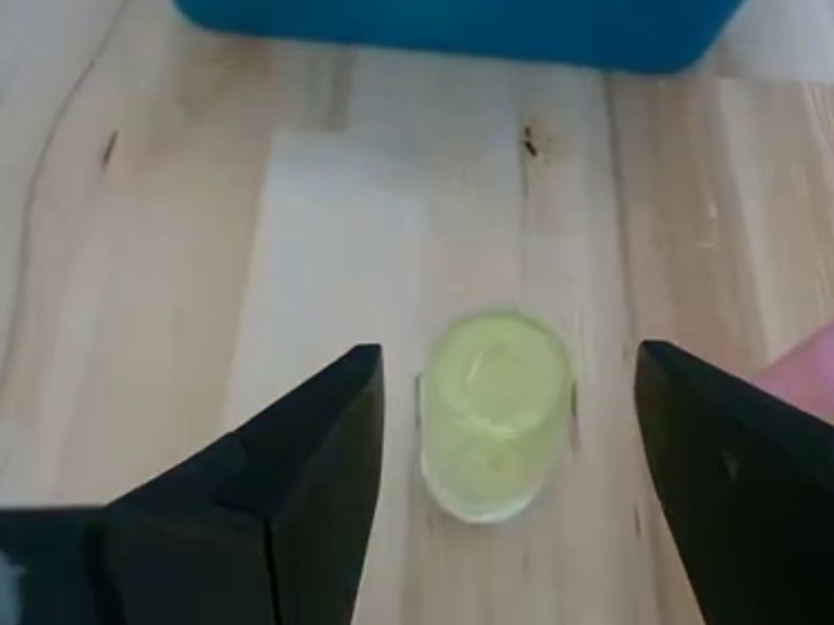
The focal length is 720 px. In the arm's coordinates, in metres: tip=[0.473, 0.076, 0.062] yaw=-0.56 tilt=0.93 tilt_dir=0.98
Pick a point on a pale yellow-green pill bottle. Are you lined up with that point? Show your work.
Pale yellow-green pill bottle: pixel (495, 391)
Going straight down, the gripper lands at: (519, 379)
Gap right in the image ≈ -0.005 m
Gap up in the image ≈ -0.002 m
Image right, in the arm's axes = (cos(yaw), sin(yaw)) = (cos(-0.56), sin(-0.56)) = (0.847, -0.531)
Image up, in the arm's axes = (-sin(yaw), cos(yaw)) = (0.531, 0.847)
Move = gap right × image right + gap up × image up = -0.005 × (0.847, -0.531) + (-0.002) × (0.531, 0.847) = (-0.005, 0.001) m
New position = tip + move = (0.473, 0.076) + (-0.005, 0.001) = (0.468, 0.077) m
Length of the move = √((-0.005)² + 0.001²) = 0.005 m
Lined up (within 0.02 m)? 0.005 < 0.02, so yes
